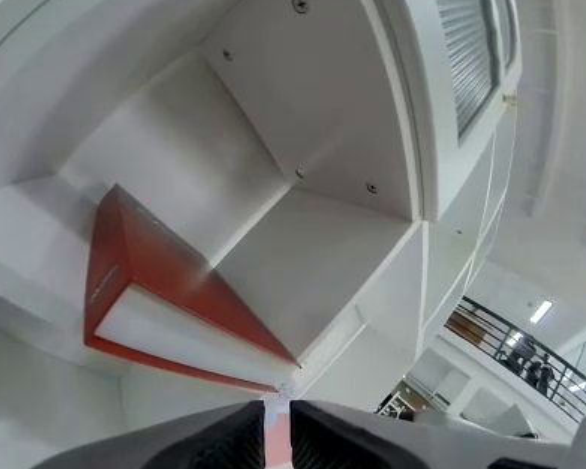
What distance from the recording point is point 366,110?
0.183 m

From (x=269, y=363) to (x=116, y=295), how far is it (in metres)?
0.126

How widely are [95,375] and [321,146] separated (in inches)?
19.02

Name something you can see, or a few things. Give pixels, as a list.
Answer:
- book (174, 292)

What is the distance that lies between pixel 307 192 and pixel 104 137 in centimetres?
28.5

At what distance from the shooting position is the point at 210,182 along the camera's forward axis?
0.325 metres

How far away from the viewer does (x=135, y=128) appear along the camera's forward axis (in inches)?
9.46

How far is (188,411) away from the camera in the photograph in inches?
7.47

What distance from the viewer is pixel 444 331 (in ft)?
10.524

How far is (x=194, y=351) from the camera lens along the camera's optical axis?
0.100m

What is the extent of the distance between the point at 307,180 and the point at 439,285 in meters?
0.468

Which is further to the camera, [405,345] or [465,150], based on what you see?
[405,345]

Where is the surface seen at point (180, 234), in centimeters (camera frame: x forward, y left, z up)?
(31.7, 16.6, 0.5)

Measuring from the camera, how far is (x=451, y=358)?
2920 mm

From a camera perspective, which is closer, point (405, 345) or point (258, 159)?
point (258, 159)

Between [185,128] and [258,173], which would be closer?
[185,128]

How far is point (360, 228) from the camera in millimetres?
265

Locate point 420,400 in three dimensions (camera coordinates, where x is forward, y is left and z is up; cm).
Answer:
(352.4, -273.8, -322.8)
